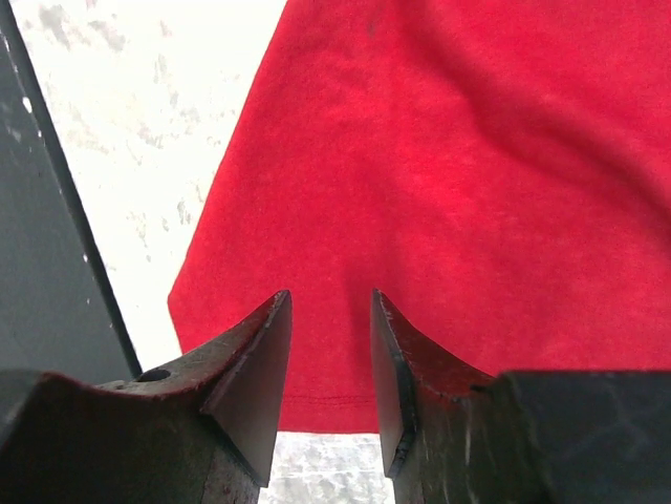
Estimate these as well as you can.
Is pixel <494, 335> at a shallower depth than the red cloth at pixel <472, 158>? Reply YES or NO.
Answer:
NO
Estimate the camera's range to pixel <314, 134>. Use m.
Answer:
Around 0.180 metres.
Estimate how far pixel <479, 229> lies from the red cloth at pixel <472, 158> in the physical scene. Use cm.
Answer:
roughly 3.3 centimetres
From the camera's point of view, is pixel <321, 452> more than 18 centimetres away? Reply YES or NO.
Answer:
YES
